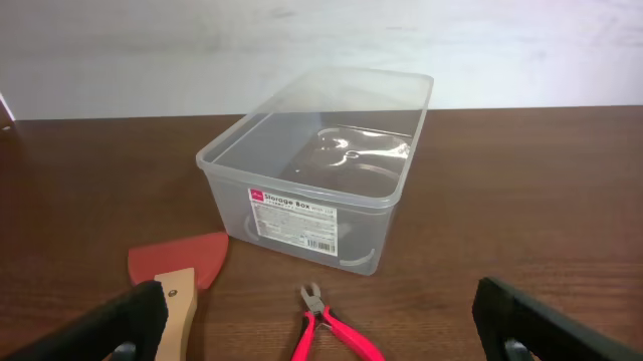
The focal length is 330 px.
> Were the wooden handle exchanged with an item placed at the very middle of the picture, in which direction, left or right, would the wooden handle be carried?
right
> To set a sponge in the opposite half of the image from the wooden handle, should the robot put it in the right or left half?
right
